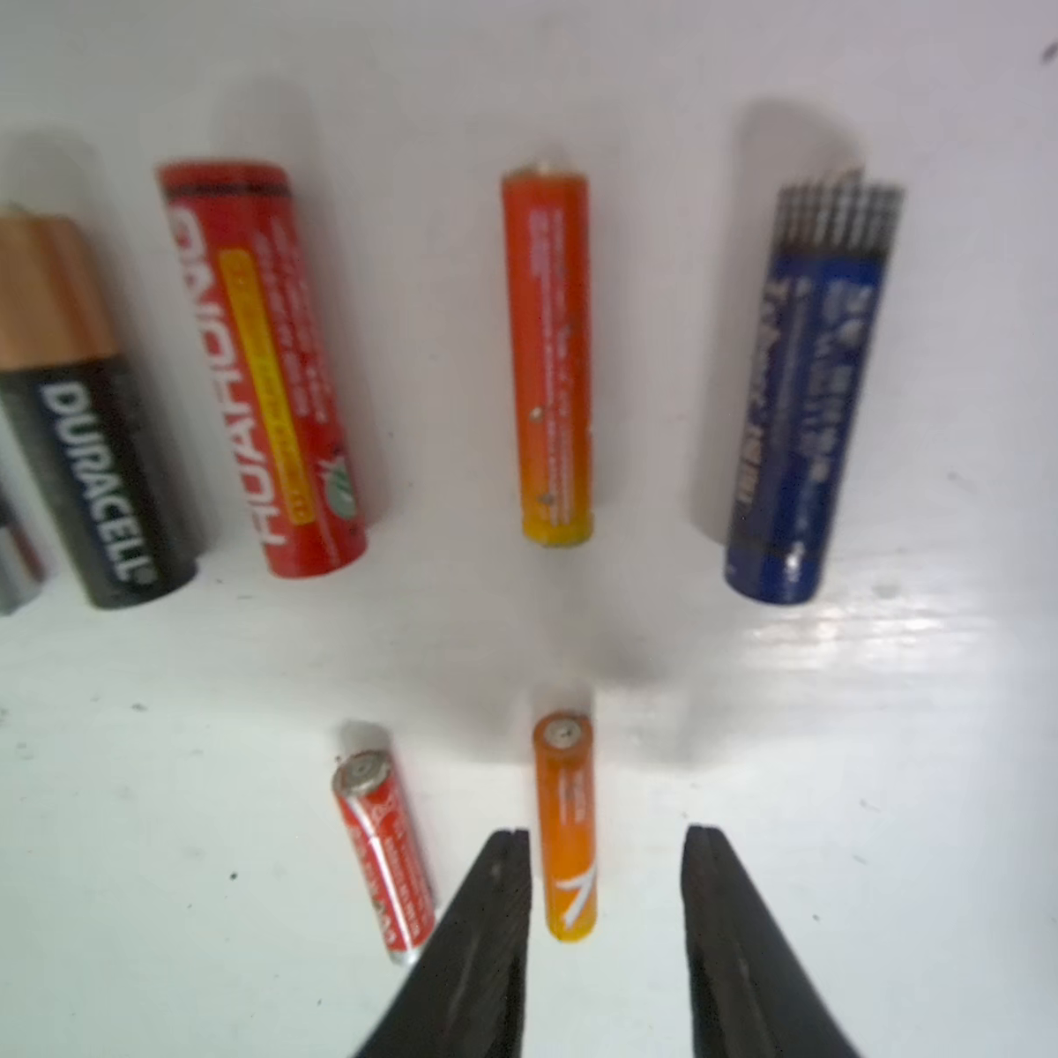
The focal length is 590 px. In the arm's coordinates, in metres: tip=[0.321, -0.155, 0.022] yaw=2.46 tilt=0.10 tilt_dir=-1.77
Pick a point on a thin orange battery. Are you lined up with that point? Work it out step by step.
Thin orange battery: pixel (566, 825)
Spot straight below the gripper: (616, 785)
Gap right in the image ≈ -0.008 m
Gap up in the image ≈ 0.001 m
Image right, in the arm's axes = (cos(yaw), sin(yaw)) = (cos(2.46), sin(2.46)) = (-0.777, 0.630)
Image up, in the arm's axes = (-sin(yaw), cos(yaw)) = (-0.630, -0.777)
Move = gap right * image right + gap up * image up = -0.008 * (-0.777, 0.630) + 0.001 * (-0.630, -0.777) = (0.006, -0.006) m
Target = tip + move = (0.321, -0.155) + (0.006, -0.006) = (0.327, -0.161) m
Distance to move = sqrt(0.006^2 + (-0.006)^2) = 0.008 m
Lined up (within 0.02 m)? 0.008 < 0.02, so yes
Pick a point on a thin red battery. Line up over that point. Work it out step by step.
Thin red battery: pixel (386, 857)
Spot straight below the gripper: (616, 785)
Gap right in the image ≈ -0.041 m
Gap up in the image ≈ -0.009 m
Image right, in the arm's axes = (cos(yaw), sin(yaw)) = (cos(2.46), sin(2.46)) = (-0.777, 0.630)
Image up, in the arm's axes = (-sin(yaw), cos(yaw)) = (-0.630, -0.777)
Move = gap right * image right + gap up * image up = -0.041 * (-0.777, 0.630) + (-0.009) * (-0.630, -0.777) = (0.038, -0.019) m
Target = tip + move = (0.321, -0.155) + (0.038, -0.019) = (0.359, -0.174) m
Distance to move = sqrt(0.038^2 + (-0.019)^2) = 0.042 m
Lined up already (within 0.02 m)? 0.042 >= 0.02, so no
